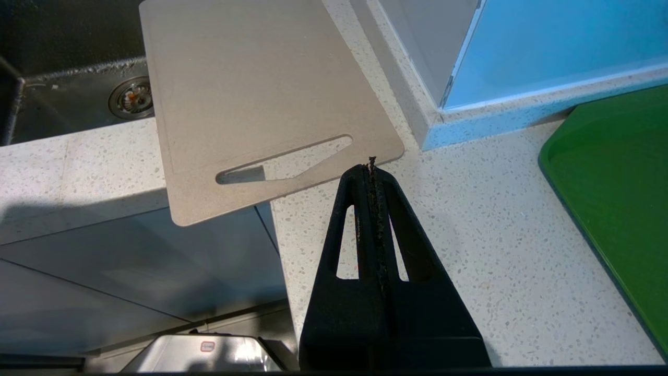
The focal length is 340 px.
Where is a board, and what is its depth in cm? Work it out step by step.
Position in the image: (250, 89)
Edges: (155, 114), (368, 81)
Apparent span = √((368 - 155)² + (114 - 81)²) = 216 px
Physical span ≈ 25.5 cm
Depth = focal length × physical span / apparent span = 340 × 25.5 / 216 = 40.1 cm
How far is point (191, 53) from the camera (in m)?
0.436
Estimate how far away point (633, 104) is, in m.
0.370
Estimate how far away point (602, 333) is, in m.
0.280
